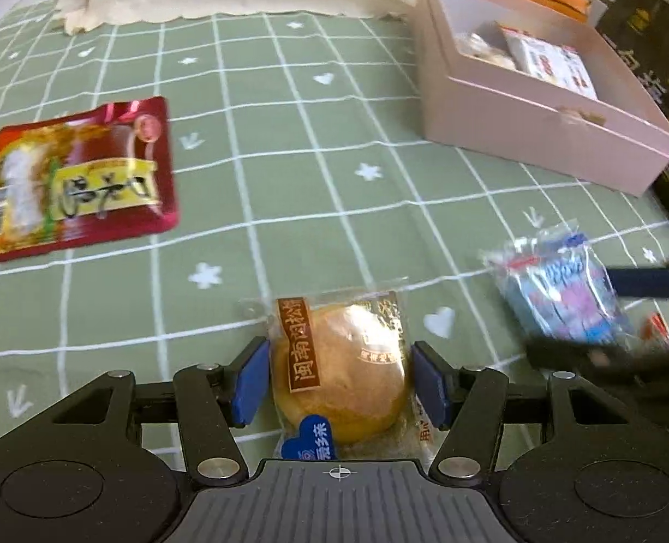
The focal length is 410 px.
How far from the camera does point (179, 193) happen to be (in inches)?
8.06

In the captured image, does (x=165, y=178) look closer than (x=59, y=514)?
No

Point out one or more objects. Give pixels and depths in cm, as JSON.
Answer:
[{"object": "wrapped bun", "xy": [343, 373], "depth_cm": 13.0}, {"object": "red pouch", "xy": [77, 180], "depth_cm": 18.3}, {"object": "green checked tablecloth", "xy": [281, 120], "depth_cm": 24.4}]

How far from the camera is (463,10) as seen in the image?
1.048ft

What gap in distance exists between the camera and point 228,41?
294 mm

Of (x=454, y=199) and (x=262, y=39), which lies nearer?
(x=454, y=199)

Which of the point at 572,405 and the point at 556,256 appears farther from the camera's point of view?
the point at 556,256

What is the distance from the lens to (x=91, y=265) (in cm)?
17.5

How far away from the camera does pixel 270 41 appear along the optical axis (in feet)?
0.980

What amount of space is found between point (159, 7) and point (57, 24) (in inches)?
5.06

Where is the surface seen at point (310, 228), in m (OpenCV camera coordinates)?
(-0.012, -0.021, 0.203)

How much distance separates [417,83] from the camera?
293mm

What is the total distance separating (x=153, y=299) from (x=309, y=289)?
7.2cm

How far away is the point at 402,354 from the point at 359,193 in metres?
0.111

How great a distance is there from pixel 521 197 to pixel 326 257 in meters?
0.138

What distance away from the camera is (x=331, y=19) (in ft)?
1.107

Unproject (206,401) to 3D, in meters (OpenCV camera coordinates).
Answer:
(-0.028, 0.028, 0.083)

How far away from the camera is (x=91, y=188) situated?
0.603 feet
